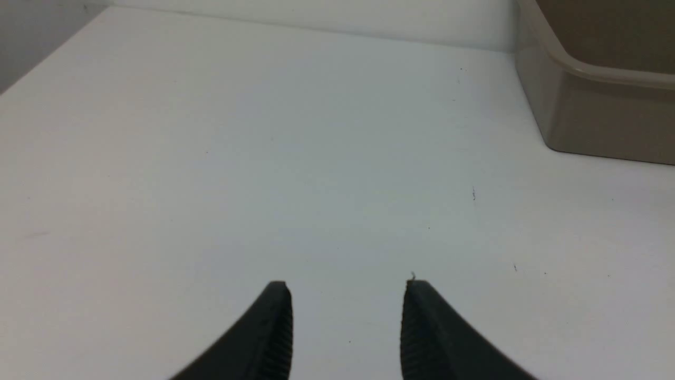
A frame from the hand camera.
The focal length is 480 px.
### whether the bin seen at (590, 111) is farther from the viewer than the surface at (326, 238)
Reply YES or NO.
YES.

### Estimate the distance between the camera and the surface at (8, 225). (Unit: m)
0.291 meters.

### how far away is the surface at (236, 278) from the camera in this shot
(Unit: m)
0.279 meters.

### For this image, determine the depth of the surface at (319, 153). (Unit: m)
0.375 meters.

